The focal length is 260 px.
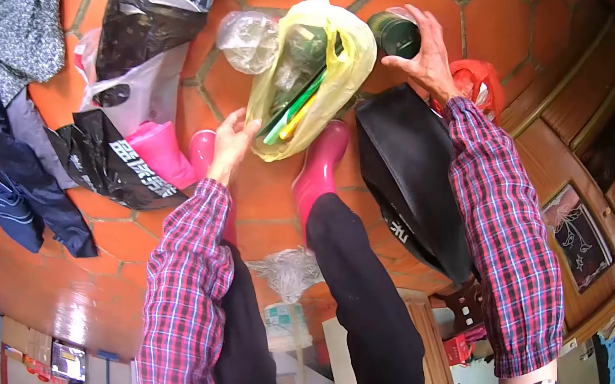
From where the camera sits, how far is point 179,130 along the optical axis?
17.83 inches

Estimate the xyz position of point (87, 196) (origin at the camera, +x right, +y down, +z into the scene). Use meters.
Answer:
(-0.592, 0.003, 0.497)

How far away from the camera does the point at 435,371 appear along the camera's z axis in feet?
3.776

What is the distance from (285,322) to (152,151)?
110.2 centimetres

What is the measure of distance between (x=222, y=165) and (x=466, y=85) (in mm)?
517

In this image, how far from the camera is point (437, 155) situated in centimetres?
40.6

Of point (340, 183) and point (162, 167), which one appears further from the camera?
point (340, 183)

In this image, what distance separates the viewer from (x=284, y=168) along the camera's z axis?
0.588 meters

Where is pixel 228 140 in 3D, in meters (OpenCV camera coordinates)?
(-0.115, -0.077, 0.359)

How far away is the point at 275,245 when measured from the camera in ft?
2.721

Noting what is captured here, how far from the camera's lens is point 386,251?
1.062m

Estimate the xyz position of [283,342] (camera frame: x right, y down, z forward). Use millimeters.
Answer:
(-120, 787, 1166)

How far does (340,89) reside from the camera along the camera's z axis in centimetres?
33.1

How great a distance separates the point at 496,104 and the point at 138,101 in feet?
2.398

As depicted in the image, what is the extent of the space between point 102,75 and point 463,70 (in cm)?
71.8

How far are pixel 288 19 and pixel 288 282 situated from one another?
83.5 centimetres

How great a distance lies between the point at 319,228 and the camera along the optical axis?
0.437 metres

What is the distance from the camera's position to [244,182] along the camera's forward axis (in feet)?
1.974

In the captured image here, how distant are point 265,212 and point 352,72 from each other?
1.525 ft
